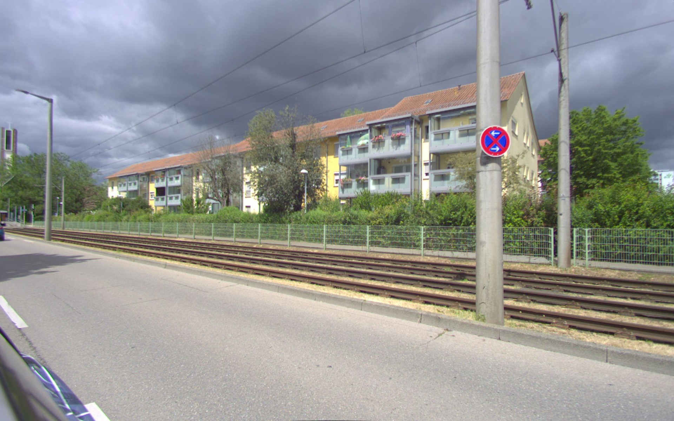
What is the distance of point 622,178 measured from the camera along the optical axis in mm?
10937

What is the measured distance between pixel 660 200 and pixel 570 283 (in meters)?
5.81

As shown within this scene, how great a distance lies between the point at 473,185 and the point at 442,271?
8563 millimetres

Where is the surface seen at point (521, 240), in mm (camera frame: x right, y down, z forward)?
(6934, 1119, 12801)

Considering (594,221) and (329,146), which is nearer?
(594,221)

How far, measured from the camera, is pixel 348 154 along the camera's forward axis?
1112 inches

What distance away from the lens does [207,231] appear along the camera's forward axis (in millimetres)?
27922

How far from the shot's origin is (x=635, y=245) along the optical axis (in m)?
10.8

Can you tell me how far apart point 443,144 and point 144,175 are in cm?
4946

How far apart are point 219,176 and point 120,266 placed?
20.0 meters

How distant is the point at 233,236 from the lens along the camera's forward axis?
25514 millimetres

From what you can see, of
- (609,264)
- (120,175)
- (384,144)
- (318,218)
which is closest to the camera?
(609,264)

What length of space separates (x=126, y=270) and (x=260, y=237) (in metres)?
9.71

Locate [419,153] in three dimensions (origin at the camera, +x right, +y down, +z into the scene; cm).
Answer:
(622, -381, 2477)

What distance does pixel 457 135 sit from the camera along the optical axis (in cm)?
2174

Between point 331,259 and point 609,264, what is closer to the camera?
point 609,264

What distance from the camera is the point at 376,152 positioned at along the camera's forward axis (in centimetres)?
2540

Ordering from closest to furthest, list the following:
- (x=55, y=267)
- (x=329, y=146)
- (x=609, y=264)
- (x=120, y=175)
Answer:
(x=609, y=264), (x=55, y=267), (x=329, y=146), (x=120, y=175)

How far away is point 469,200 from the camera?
14.6 metres

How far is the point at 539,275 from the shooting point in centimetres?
927

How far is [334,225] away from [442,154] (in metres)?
10.2

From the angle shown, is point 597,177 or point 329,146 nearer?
point 329,146

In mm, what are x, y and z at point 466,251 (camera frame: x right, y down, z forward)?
(5474, 1679, 14291)
